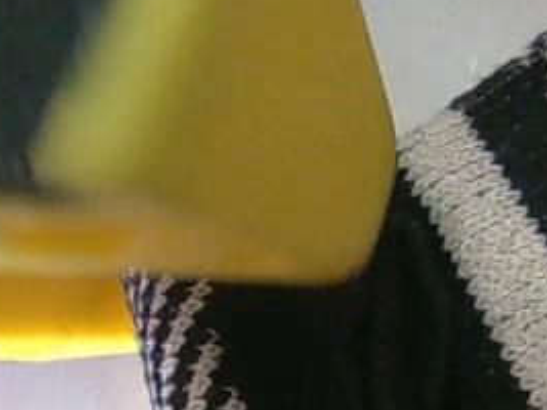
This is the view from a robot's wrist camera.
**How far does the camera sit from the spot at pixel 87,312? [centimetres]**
11.9 centimetres

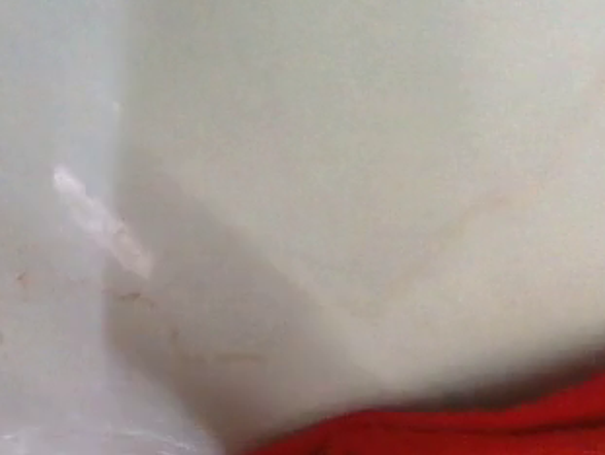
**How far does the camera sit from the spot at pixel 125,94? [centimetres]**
7.9 centimetres

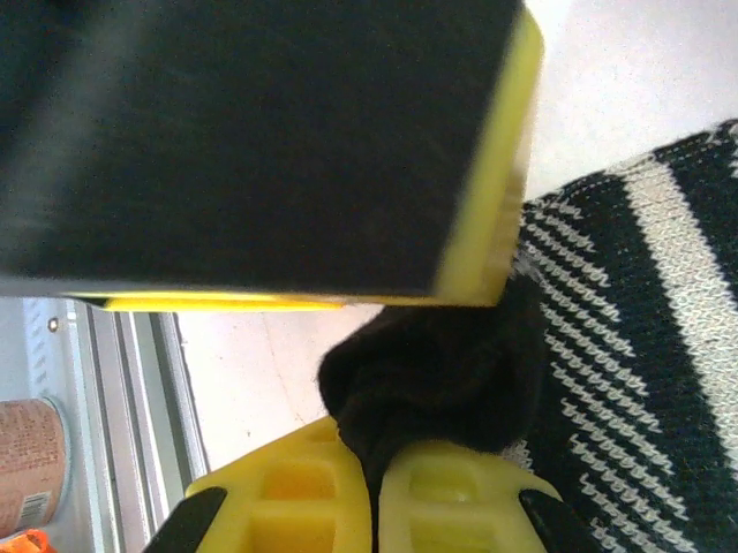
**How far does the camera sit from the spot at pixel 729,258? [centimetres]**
9.5 centimetres

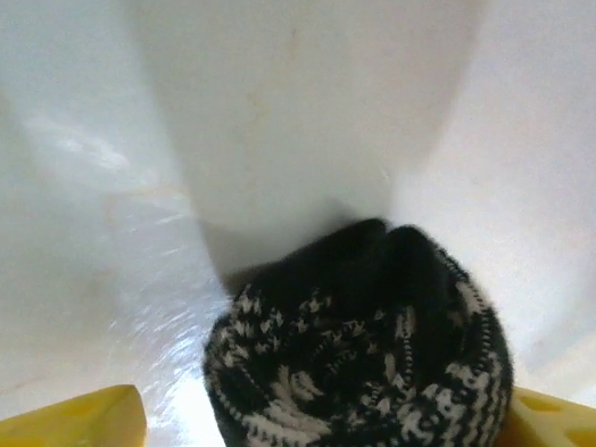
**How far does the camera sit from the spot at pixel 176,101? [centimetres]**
6.7 centimetres

